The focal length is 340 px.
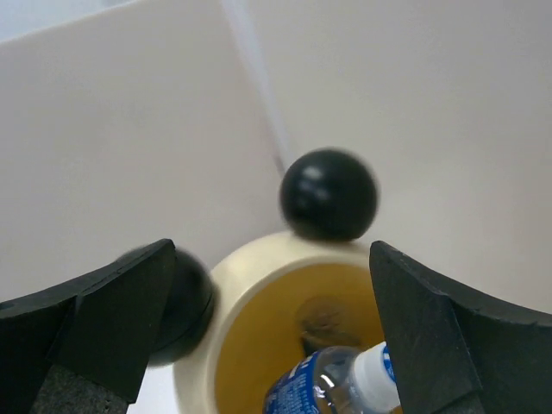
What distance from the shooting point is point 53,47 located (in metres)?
0.489

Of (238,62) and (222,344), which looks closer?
(222,344)

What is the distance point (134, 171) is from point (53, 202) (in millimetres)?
133

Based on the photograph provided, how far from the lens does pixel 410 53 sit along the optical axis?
1.141 feet

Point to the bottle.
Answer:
(332, 386)

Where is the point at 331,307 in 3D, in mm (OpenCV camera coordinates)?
(35, 75, 245)

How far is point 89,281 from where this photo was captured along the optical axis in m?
0.095

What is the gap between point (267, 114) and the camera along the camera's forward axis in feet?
2.253

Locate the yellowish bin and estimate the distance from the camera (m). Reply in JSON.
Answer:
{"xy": [251, 259], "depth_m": 0.232}

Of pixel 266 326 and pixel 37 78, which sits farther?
pixel 37 78

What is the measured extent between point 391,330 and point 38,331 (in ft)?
0.340

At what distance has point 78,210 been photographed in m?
0.570

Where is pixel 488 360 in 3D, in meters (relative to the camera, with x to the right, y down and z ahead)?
(0.038, 0.029, 0.063)

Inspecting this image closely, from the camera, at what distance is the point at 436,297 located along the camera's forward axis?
0.085 metres

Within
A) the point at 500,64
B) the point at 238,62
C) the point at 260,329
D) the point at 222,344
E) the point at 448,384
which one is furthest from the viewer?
the point at 238,62

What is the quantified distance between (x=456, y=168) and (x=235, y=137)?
1.403 feet

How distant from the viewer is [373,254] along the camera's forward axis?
0.144 metres

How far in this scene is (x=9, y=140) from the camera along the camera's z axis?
49.4cm

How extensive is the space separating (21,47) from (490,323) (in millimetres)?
627
